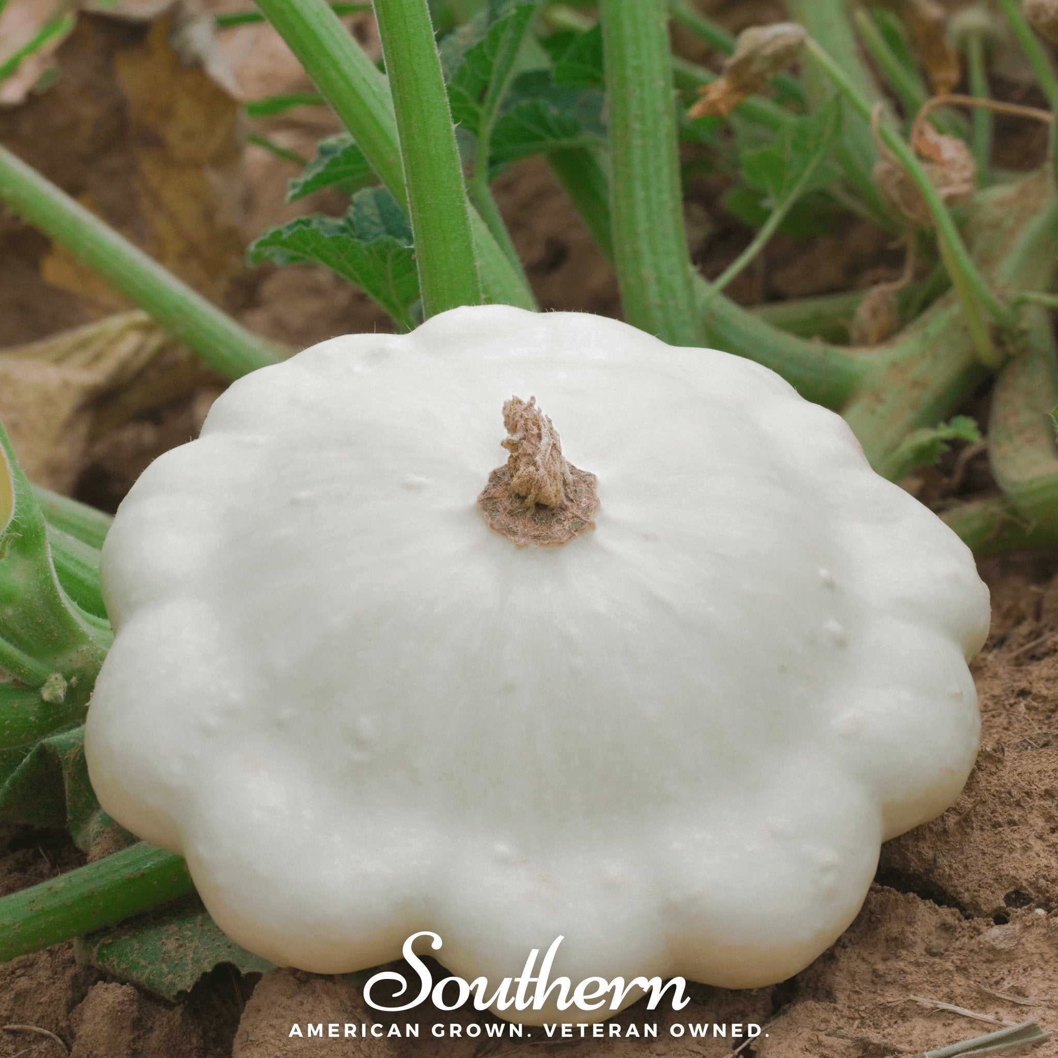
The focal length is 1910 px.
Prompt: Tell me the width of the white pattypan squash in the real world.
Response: Approximately 17.4 cm

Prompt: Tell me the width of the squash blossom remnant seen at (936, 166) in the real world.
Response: Approximately 2.9 cm

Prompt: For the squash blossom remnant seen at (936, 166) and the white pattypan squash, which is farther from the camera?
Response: The squash blossom remnant

